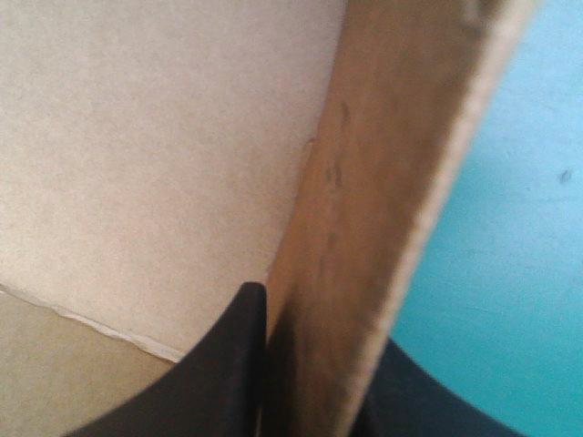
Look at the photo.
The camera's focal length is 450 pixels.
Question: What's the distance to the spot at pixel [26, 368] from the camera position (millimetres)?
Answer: 181

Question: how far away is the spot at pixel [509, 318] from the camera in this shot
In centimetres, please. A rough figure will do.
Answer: 16

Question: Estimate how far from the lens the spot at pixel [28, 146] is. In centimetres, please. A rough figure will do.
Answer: 17

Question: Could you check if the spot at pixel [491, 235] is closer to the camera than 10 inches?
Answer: Yes

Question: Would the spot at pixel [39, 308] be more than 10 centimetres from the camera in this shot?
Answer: Yes

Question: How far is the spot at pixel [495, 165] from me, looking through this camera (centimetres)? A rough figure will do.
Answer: 14

